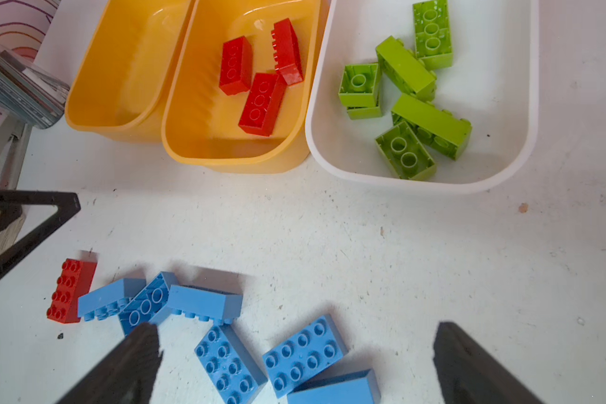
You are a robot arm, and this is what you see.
Q: Could you check if the red lego @ x=73, y=283 is to the left or right of the blue brick @ x=315, y=347 in this image?
A. left
B. right
A: A
Q: Thinking about the blue brick @ x=315, y=347, would the red lego @ x=73, y=283 need to go farther away from the camera or closer to the camera to end up in the same spot?
A. closer
B. farther
A: A
